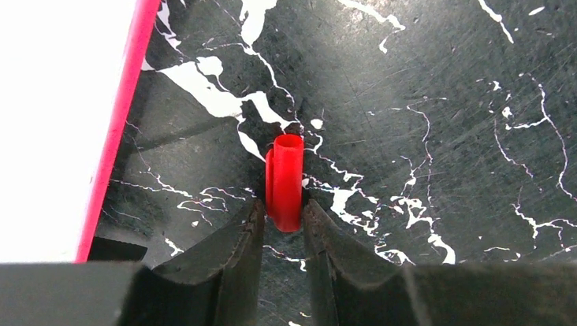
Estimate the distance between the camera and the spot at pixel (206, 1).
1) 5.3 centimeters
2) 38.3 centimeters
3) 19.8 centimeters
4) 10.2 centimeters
4

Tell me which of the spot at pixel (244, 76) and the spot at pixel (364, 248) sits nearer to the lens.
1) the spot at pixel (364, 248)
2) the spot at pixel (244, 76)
1

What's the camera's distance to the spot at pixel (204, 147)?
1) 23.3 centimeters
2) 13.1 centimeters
2

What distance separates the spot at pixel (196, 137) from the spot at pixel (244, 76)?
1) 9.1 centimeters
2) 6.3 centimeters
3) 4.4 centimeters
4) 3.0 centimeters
4

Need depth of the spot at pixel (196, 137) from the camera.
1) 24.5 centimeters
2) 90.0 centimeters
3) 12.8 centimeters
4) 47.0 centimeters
3

